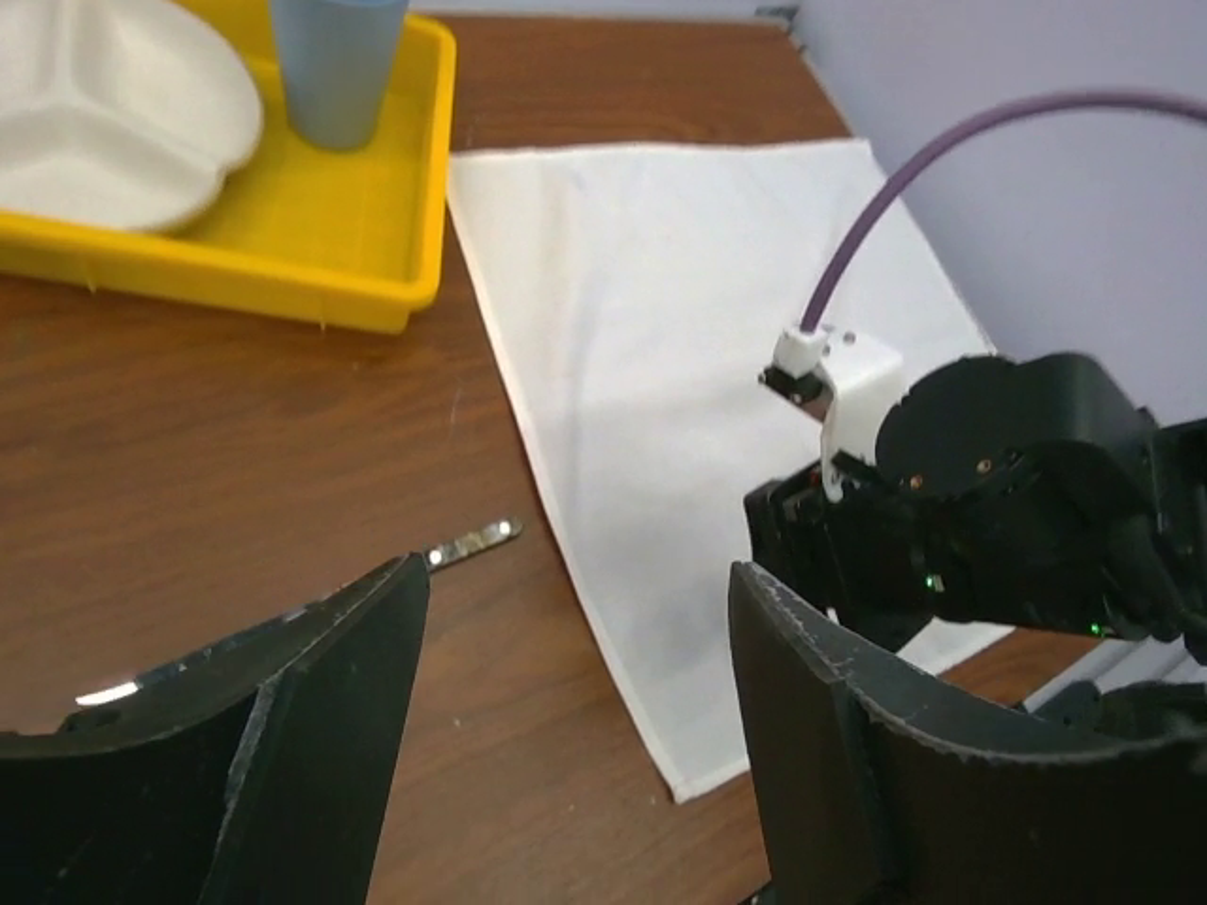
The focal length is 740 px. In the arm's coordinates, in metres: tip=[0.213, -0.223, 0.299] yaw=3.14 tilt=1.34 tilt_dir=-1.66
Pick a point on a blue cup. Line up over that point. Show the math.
Blue cup: at (336, 46)
Where the gripper would land: (412, 740)
Gap right in the picture ≈ -0.104 m
Gap up in the picture ≈ 0.376 m
Picture right, in the arm's axes = (cos(yaw), sin(yaw)) = (cos(3.14), sin(3.14)) = (-1.000, 0.002)
Picture up, in the arm's axes = (-sin(yaw), cos(yaw)) = (-0.002, -1.000)
Move = gap right × picture right + gap up × picture up = -0.104 × (-1.000, 0.002) + 0.376 × (-0.002, -1.000) = (0.103, -0.376) m
Target = tip + move = (0.213, -0.223) + (0.103, -0.376) = (0.316, -0.599) m
Distance to move = √(0.103² + (-0.376)²) = 0.390 m
Lined up before moving (within 0.02 m)? 0.390 ≥ 0.02, so no
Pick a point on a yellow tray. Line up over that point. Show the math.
Yellow tray: at (321, 236)
Where the gripper would land: (412, 740)
Gap right in the picture ≈ -0.099 m
Gap up in the picture ≈ 0.313 m
Picture right, in the arm's axes = (cos(yaw), sin(yaw)) = (cos(3.14), sin(3.14)) = (-1.000, 0.002)
Picture up, in the arm's axes = (-sin(yaw), cos(yaw)) = (-0.002, -1.000)
Move = gap right × picture right + gap up × picture up = -0.099 × (-1.000, 0.002) + 0.313 × (-0.002, -1.000) = (0.098, -0.313) m
Target = tip + move = (0.213, -0.223) + (0.098, -0.313) = (0.311, -0.536) m
Distance to move = √(0.098² + (-0.313)²) = 0.328 m
Lined up before moving (within 0.02 m)? 0.328 ≥ 0.02, so no
